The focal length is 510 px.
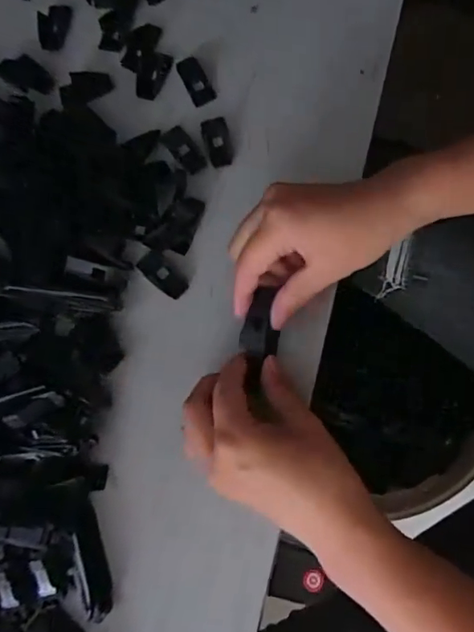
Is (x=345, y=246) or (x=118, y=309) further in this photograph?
(x=118, y=309)

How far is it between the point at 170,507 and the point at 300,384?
0.382ft

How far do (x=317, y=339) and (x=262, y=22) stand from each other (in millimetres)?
264

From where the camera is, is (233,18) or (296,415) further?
(233,18)

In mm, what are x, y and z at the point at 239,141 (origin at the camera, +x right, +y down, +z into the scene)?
(4, -135, 391)

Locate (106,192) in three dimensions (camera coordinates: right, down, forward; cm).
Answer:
(-9.1, -9.1, 38.9)

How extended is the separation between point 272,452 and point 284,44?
317 mm

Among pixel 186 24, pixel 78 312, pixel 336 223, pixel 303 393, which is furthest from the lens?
pixel 186 24

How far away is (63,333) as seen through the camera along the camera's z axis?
36.8 centimetres

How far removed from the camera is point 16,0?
1.482 ft

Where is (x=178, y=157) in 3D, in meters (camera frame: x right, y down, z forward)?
(-0.041, -0.120, 0.391)

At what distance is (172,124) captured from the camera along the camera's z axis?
0.40 meters

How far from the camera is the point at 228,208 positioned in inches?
15.01

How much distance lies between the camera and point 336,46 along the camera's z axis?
38.8 cm

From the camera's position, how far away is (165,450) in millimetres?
356

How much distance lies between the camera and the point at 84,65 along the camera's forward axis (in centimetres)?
42.2

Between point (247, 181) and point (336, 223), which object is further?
point (247, 181)

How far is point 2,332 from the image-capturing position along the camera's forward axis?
0.36m

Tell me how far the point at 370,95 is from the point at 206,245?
172mm

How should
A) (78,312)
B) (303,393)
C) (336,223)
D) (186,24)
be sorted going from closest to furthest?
(336,223) < (303,393) < (78,312) < (186,24)

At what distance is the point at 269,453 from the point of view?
28.3 cm

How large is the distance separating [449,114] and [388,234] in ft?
1.78

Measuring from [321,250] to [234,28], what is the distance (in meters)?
0.23
